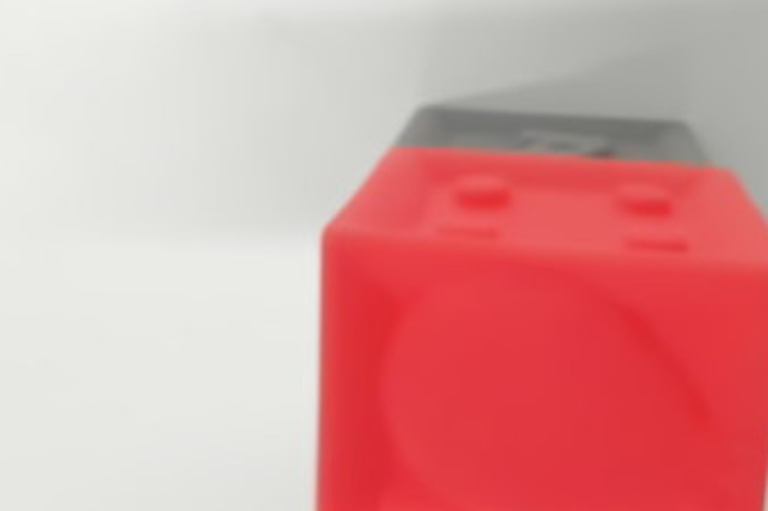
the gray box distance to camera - 22.5 cm
